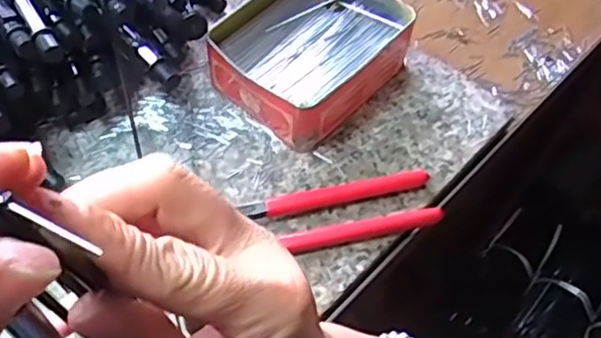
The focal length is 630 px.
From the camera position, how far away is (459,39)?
528 mm

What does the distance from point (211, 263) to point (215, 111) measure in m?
0.29

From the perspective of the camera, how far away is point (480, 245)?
3.340ft

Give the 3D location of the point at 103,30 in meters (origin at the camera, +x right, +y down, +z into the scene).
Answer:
(-0.130, -0.092, 0.410)

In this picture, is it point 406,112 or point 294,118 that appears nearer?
point 294,118

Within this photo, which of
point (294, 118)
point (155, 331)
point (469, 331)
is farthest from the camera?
point (469, 331)

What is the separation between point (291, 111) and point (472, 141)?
0.13m

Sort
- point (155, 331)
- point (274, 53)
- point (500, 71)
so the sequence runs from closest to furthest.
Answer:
point (155, 331) → point (274, 53) → point (500, 71)

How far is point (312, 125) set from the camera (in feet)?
1.35

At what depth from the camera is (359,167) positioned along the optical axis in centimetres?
42.9

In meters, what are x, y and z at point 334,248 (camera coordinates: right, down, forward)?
(0.021, 0.050, 0.397)

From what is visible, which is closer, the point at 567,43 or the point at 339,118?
the point at 339,118

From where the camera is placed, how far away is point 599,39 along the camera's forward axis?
1.728 ft

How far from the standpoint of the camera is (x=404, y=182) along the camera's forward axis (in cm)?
41.6

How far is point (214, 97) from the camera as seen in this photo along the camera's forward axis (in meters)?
0.46

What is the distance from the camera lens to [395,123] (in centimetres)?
44.8

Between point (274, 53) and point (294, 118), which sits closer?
point (294, 118)

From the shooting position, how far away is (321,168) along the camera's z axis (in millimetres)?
428

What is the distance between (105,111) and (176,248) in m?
0.30

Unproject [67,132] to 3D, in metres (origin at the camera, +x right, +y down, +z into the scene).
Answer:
(-0.166, -0.026, 0.436)

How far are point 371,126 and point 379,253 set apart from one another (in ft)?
0.31

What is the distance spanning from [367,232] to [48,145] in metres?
0.23

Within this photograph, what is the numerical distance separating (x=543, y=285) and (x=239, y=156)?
750 mm
